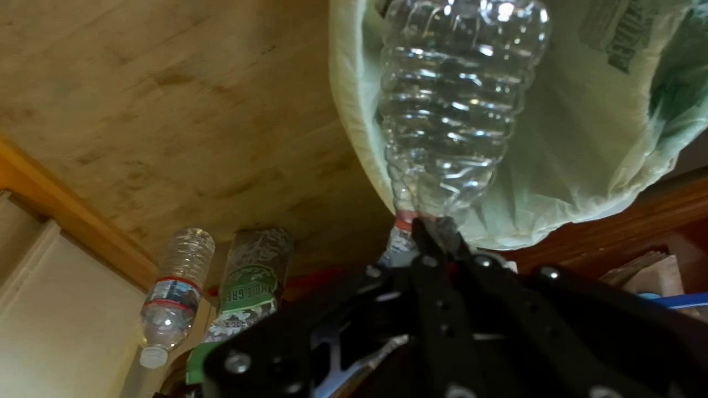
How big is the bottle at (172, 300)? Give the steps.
True size ≈ 19.6 cm
Edges: (147, 368), (200, 228)
Size in pixels = sqrt((200 - 147)^2 + (368 - 228)^2) = 150 px
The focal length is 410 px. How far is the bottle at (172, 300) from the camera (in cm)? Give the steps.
Distance from the camera = focal length * true size / size in pixels = 410 * 19.6 / 150 = 53.6 cm
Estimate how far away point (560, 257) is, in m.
0.495
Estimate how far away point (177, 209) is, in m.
0.574
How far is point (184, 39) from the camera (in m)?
0.425
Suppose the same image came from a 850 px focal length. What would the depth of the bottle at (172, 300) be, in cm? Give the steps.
Distance from the camera = focal length * true size / size in pixels = 850 * 19.6 / 150 = 111.1 cm
